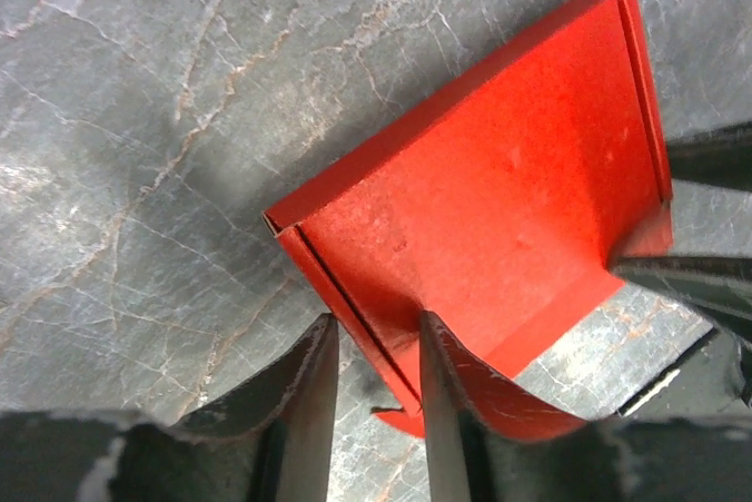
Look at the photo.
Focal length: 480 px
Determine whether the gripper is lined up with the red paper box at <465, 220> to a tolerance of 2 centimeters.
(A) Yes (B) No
(B) No
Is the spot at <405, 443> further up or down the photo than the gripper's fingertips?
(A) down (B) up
(A) down
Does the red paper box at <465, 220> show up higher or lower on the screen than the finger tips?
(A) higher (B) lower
(A) higher
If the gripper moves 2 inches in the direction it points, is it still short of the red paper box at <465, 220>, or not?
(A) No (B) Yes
(A) No
